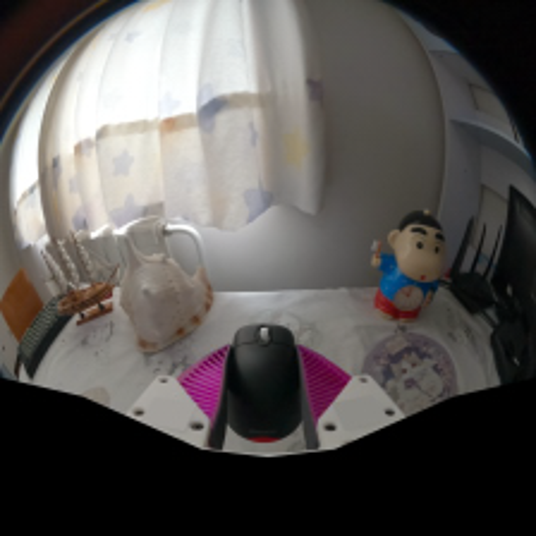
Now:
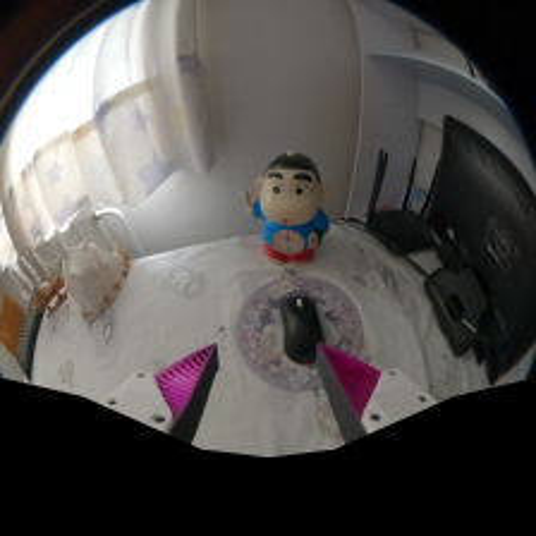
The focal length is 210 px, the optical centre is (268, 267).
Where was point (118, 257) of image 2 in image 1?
[201, 284]
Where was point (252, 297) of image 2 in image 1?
[373, 352]
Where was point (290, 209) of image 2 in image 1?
[428, 266]
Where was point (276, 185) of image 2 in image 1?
[419, 240]
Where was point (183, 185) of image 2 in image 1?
[278, 222]
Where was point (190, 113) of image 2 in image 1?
[312, 145]
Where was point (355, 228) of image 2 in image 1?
[441, 289]
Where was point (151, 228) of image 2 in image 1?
[227, 262]
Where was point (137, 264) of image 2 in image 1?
[224, 298]
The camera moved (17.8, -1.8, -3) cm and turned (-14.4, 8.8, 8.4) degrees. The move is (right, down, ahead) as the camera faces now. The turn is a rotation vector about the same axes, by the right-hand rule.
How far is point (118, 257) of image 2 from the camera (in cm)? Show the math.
Match in image 1: (201, 284)
Lens distortion: too large to triangulate
Depth by eye ≈ 44.0 cm
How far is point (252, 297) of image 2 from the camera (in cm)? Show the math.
Match in image 1: (373, 352)
Lens distortion: too large to triangulate
Depth by eye ≈ 39.9 cm
